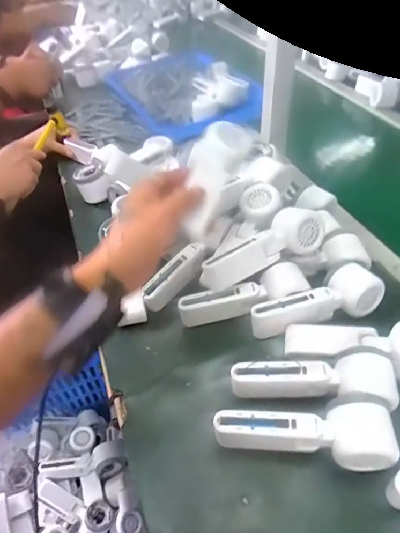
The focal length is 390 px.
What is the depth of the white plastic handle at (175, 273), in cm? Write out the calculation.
Edge pixels: (145, 306), (205, 246)
True size ≈ 11.5 cm
Size in the image = √((205 − 145)² + (306 − 246)²) = 85 px
Distance from the camera = focal length × true size ÷ size in the image = 390 × 11.5 ÷ 85 = 52.8 cm
